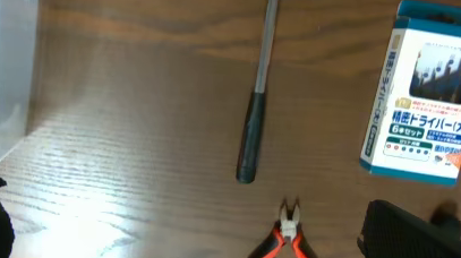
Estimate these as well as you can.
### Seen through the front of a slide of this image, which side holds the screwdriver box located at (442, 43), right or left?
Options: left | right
right

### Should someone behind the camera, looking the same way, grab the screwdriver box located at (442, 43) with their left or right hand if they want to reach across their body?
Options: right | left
left

